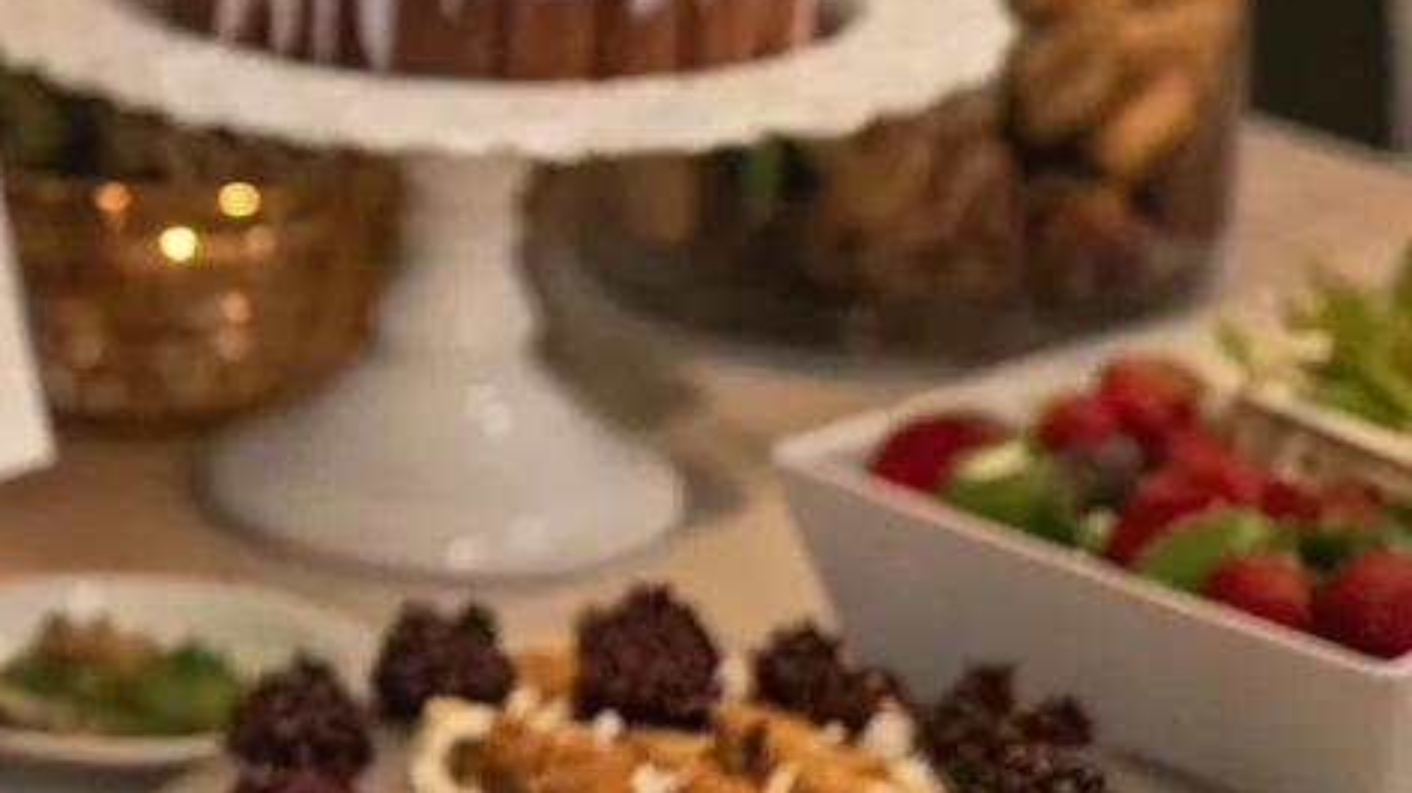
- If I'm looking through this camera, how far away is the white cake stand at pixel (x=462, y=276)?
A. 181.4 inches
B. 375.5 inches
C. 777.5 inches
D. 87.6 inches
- D
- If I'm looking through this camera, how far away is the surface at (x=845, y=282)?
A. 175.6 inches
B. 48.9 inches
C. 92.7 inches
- C
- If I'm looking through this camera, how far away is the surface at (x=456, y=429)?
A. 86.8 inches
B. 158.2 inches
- A
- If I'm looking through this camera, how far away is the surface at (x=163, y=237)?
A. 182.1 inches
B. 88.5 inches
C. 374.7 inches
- B
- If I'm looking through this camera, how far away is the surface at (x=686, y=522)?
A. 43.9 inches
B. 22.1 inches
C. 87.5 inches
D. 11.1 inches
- C
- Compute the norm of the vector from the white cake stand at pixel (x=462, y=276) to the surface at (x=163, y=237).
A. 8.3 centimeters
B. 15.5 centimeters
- A
